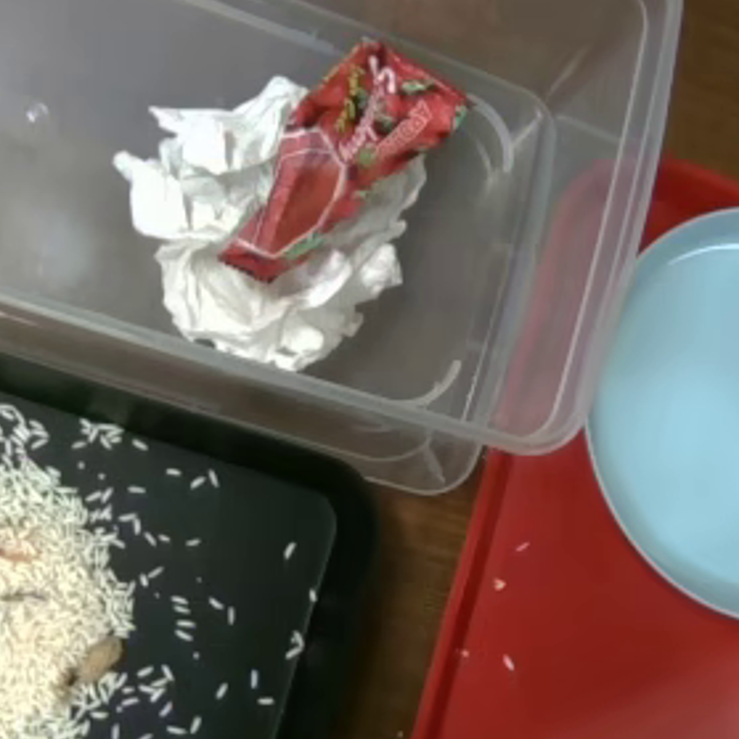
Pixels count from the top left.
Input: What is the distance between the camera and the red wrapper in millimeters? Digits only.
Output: 352
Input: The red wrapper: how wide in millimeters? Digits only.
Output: 40
